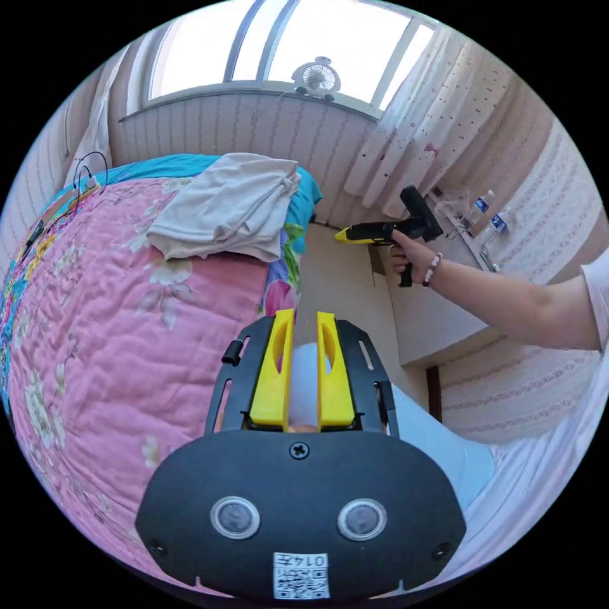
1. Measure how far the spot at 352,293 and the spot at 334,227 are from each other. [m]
0.716 m
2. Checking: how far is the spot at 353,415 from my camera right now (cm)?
6.1 cm
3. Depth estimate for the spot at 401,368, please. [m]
1.086 m
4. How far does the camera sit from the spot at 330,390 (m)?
0.071 m
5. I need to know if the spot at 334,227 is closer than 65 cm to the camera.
No
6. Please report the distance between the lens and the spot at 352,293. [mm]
1270 mm
